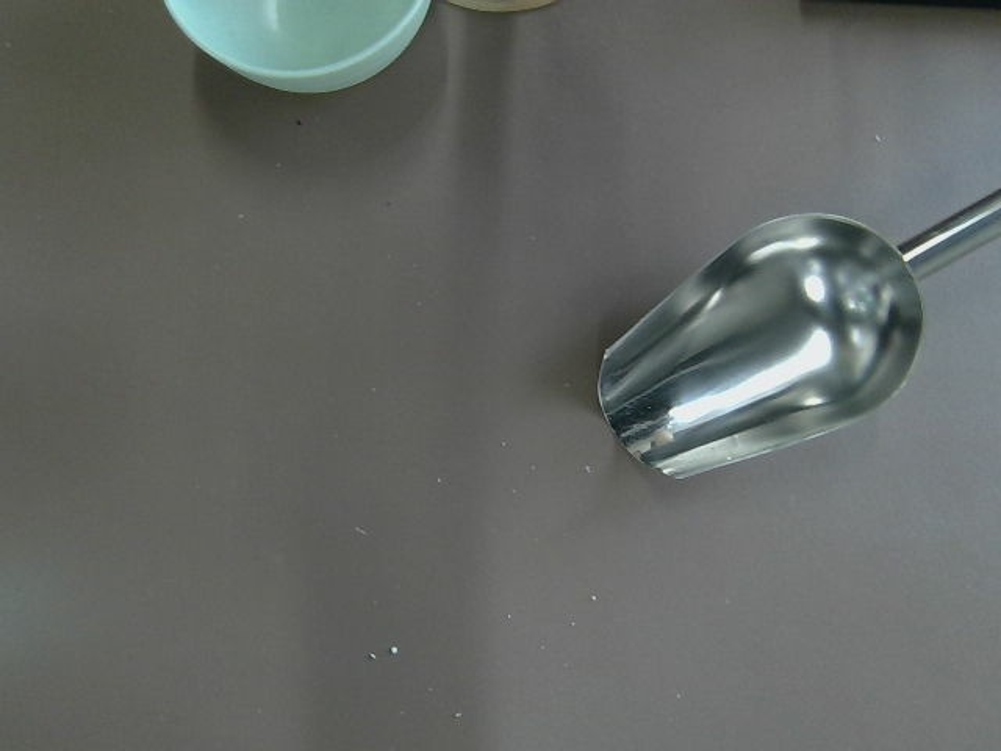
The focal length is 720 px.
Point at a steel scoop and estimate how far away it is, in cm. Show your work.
Pixel: (793, 332)
Endpoints: (774, 221), (844, 424)
Size in pixels = sqrt((844 - 774)^2 + (424 - 221)^2) = 215 px
Real size: about 9.7 cm
Depth = focal length * real size / size in pixels = 720 * 9.7 / 215 = 32.5 cm
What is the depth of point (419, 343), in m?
0.367
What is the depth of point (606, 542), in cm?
35.5
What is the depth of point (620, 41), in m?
0.375
